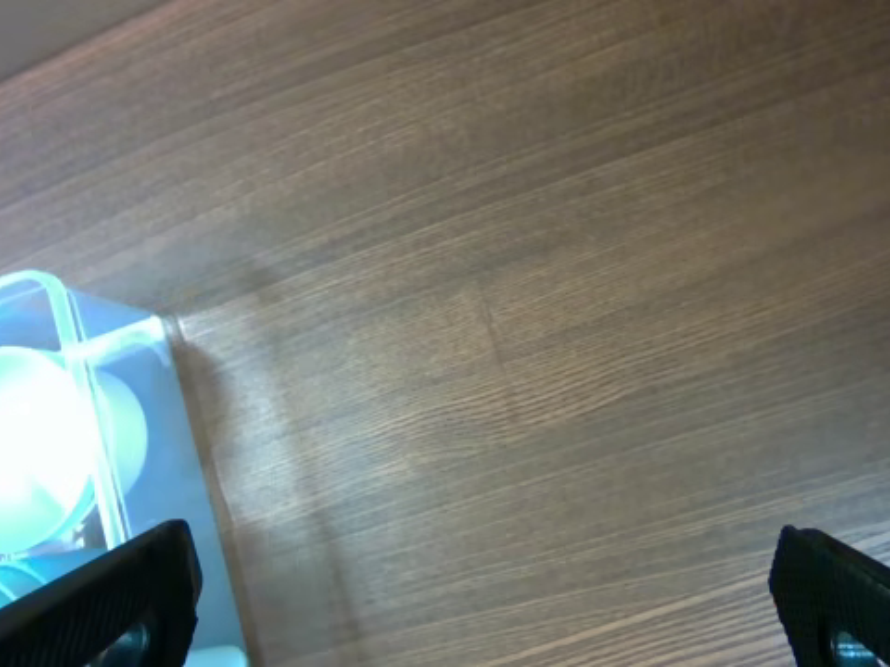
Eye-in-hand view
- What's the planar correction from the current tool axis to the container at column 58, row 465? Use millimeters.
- 292 mm left; 171 mm down
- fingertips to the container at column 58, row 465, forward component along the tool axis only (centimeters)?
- 24.5 cm
